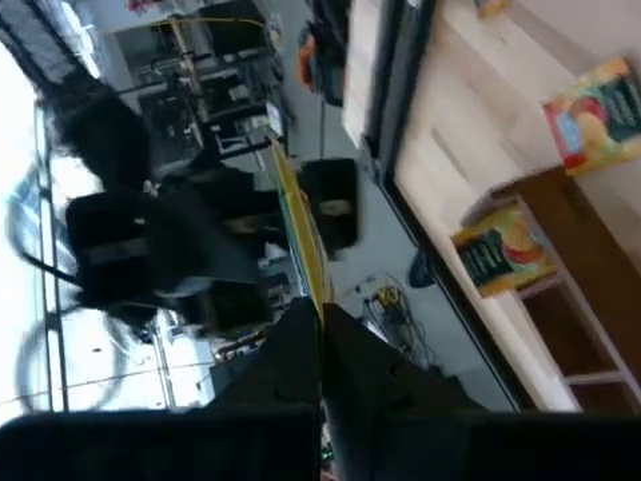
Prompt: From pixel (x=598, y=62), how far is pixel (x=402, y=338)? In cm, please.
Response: Best guess: 335.9cm.

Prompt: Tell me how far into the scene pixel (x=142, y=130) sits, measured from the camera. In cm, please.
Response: Approximately 31.5cm.

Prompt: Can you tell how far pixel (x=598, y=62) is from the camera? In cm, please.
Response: 31.3cm from the camera.

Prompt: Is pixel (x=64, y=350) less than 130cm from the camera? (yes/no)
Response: no

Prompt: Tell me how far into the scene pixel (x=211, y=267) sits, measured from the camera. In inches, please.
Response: About 8.4in from the camera.

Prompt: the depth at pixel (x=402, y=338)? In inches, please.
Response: It's about 138.4in away.

